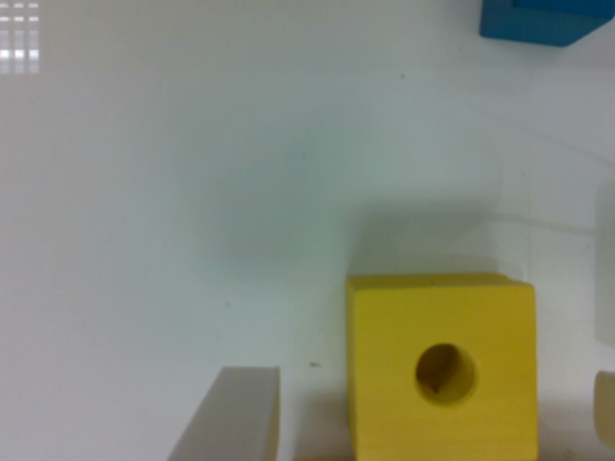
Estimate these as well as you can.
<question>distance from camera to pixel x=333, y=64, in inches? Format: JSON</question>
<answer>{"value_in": 7.5}</answer>
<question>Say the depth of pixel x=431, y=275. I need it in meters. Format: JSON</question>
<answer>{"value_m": 0.192}</answer>
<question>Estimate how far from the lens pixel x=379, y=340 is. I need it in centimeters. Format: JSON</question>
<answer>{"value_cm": 16.4}</answer>
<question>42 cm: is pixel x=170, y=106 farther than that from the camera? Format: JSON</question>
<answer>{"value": false}</answer>
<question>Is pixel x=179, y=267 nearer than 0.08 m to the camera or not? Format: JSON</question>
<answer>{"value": false}</answer>
